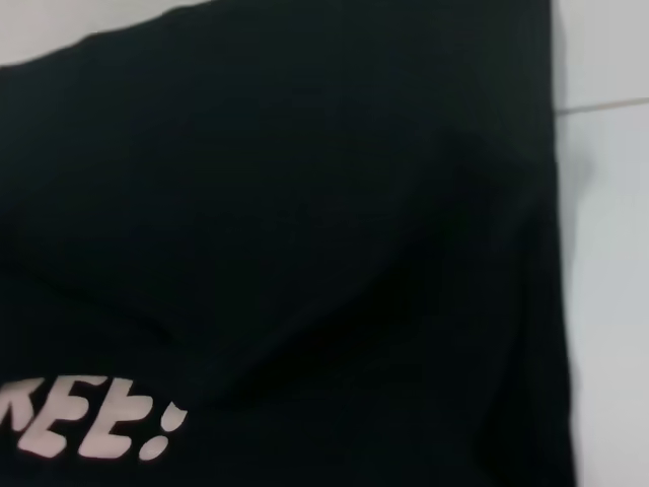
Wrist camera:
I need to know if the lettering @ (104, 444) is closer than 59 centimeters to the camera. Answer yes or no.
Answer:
Yes.
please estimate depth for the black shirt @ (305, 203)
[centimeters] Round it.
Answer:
About 35 centimeters.
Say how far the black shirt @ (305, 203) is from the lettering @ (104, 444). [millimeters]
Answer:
Around 165 millimeters.
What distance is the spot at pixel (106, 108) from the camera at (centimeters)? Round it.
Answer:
Roughly 51 centimeters from the viewpoint.
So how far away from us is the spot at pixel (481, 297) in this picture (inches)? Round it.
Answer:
It's 11 inches away.
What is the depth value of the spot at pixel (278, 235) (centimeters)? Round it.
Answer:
It's about 35 centimeters away.
